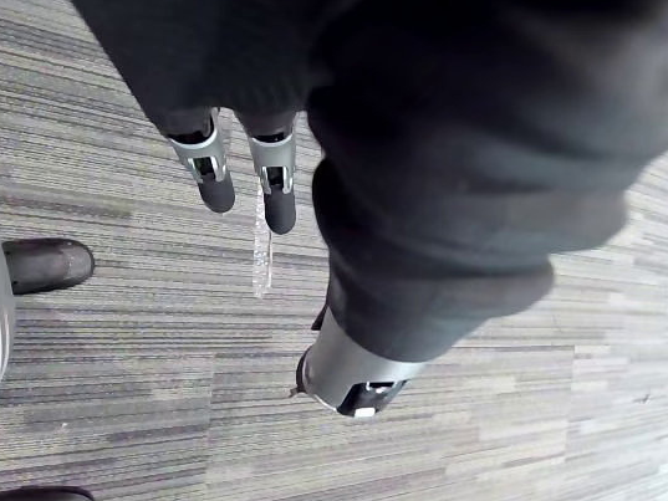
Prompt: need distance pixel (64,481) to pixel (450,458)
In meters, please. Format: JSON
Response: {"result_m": 0.707}

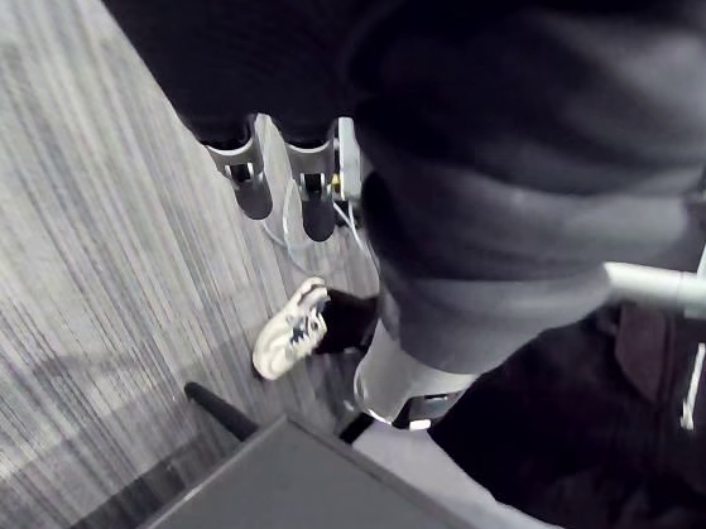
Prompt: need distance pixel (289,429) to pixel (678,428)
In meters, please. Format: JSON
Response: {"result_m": 0.552}

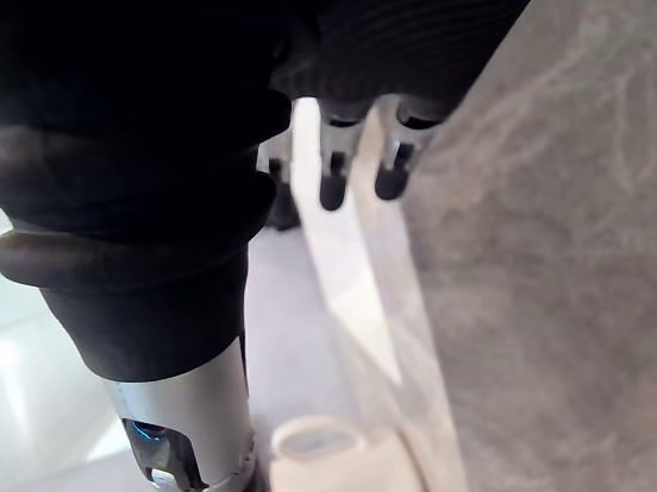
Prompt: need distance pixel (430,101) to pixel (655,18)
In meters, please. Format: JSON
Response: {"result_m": 0.176}

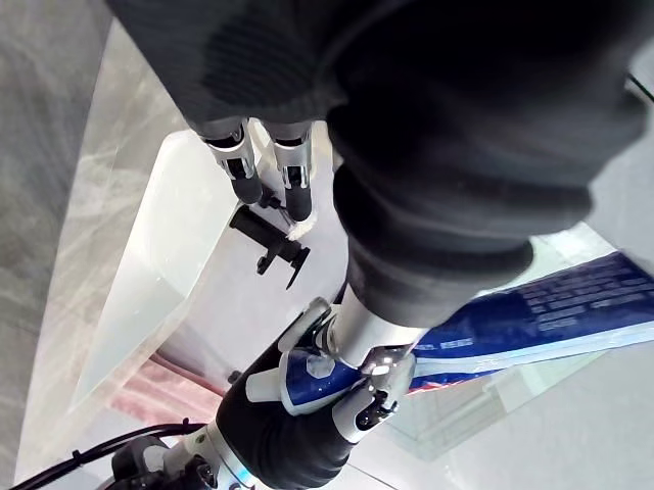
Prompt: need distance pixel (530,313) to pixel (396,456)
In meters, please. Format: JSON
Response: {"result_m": 1.145}

